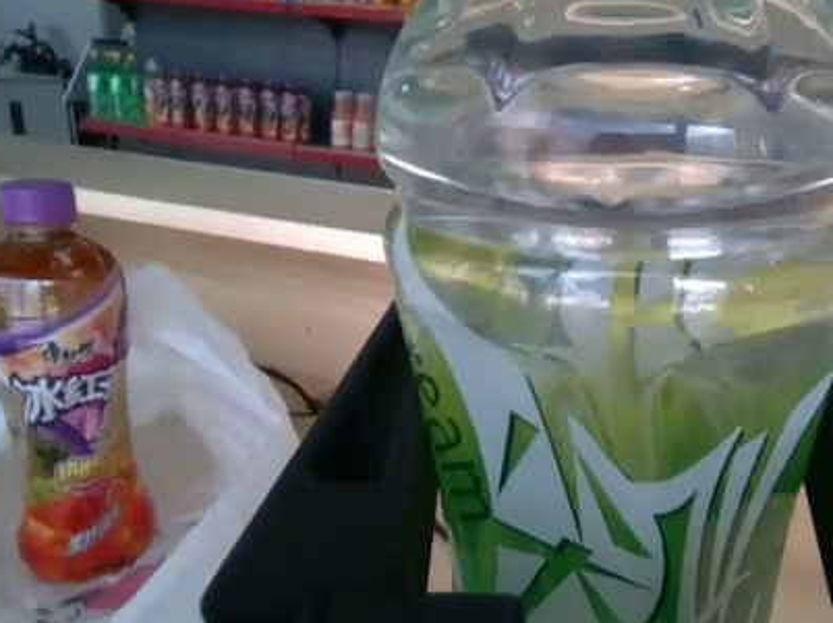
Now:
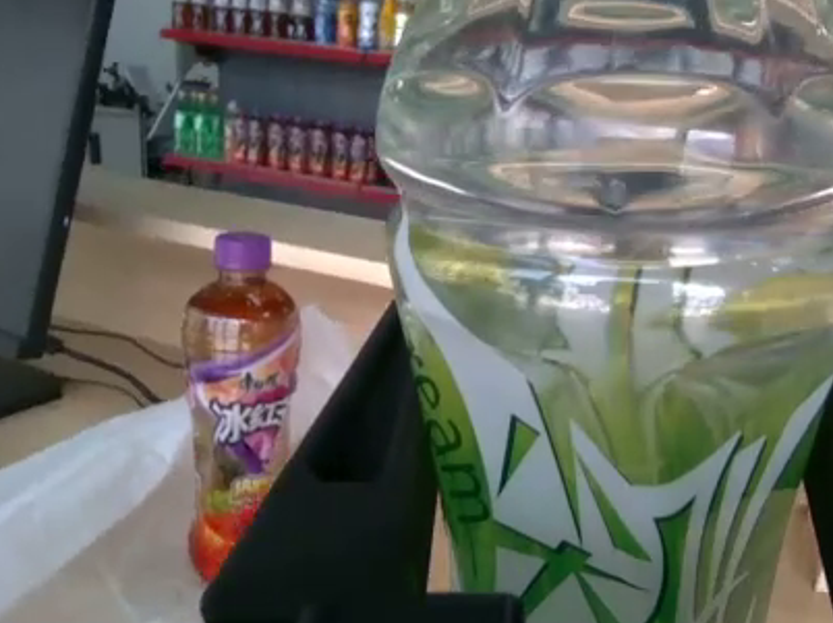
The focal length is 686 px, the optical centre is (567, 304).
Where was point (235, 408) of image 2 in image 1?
[41, 383]
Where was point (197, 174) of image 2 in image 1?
[121, 140]
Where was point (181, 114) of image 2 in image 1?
[95, 76]
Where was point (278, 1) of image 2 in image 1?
out of view
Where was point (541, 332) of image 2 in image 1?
moved
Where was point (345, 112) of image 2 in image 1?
[272, 68]
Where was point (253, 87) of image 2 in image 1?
[172, 45]
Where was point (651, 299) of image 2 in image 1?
moved
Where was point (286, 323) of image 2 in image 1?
[104, 283]
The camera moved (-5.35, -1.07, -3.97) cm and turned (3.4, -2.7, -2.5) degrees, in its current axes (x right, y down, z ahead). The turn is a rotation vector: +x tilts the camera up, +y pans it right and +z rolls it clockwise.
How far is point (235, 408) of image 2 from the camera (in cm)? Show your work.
Same point in image 1: (41, 383)
Lens distortion: small
Corrected for the turn = (41, 383) rotated by (-3.4, 2.7, 2.5) degrees = (83, 399)
Parallax in x = 83 - 235 = -152 px
Pixels from centre = 83 - 567 = -484 px
Depth = (focal length × move right - pixels from centre × move ahead) / parallax = (686 × (-5.35) - (-484) × (-3.97)) / (-152) = (-3670.1 - 1921.48) / (-152) = -5591.58 / (-152) = 36.8 cm
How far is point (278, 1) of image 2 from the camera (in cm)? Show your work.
Same point in image 1: out of view, so can't triangulate
Estimated depth ≈ 188.1 cm
